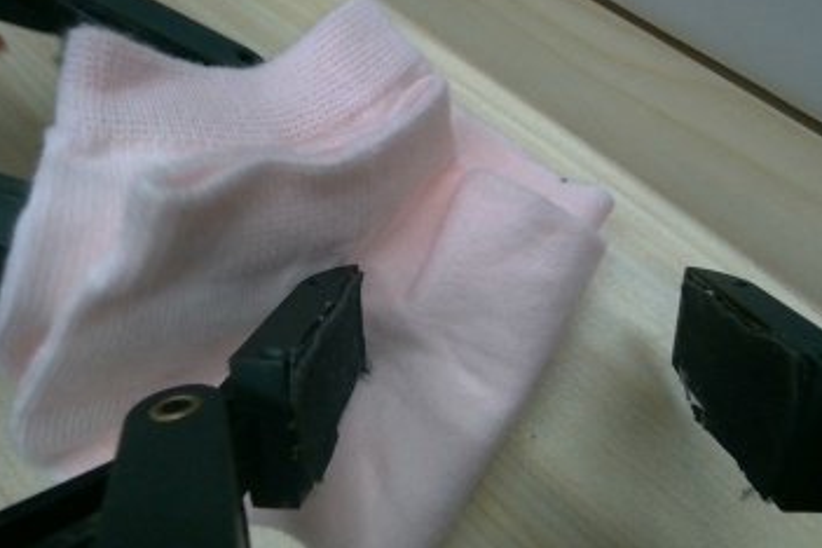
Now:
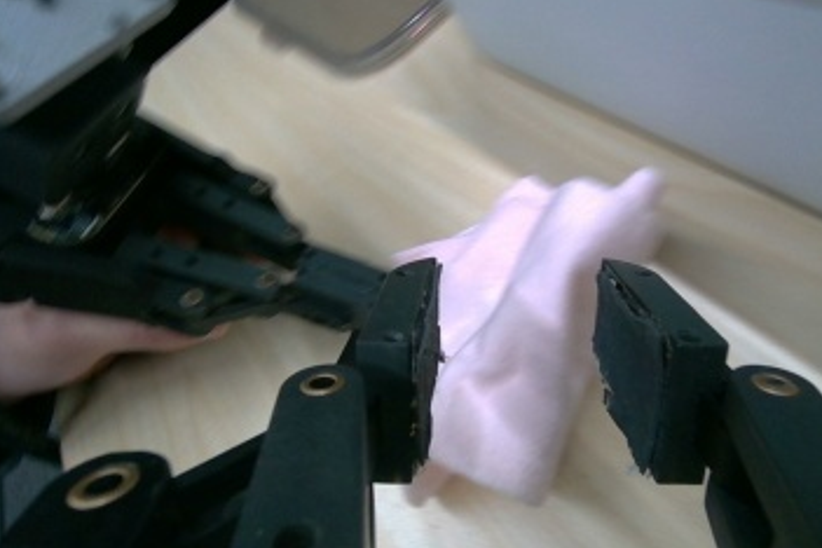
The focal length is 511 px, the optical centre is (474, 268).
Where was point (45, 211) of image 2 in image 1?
out of view
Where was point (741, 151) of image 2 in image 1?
[732, 20]
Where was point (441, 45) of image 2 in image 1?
out of view
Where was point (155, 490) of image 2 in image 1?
on the gripper
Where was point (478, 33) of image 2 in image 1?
out of view
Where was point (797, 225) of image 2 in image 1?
[770, 126]
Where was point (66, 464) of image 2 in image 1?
out of view
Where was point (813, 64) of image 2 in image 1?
out of view
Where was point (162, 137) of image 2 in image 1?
out of view
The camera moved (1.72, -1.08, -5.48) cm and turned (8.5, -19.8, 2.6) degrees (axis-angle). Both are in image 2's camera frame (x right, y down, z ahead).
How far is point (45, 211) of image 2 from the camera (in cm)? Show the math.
Same point in image 1: out of view, so can't triangulate
Depth ≈ 14.7 cm
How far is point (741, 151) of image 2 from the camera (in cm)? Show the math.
Same point in image 1: (732, 20)
Lens distortion: small
Corrected for the turn = (732, 20) rotated by (-8.5, 19.8, -2.6) degrees = (967, 37)
Shift in x = 967 − 741 = 226 px
Pixels from centre = 967 − 474 = 493 px
Depth = (focal length × move right − pixels from centre × move ahead) ÷ shift = (511 × 1.72 − 493 × (-5.48)) ÷ 226 = (878.92 − (-2701.64)) ÷ 226 = 3580.56 ÷ 226 = 15.8 cm
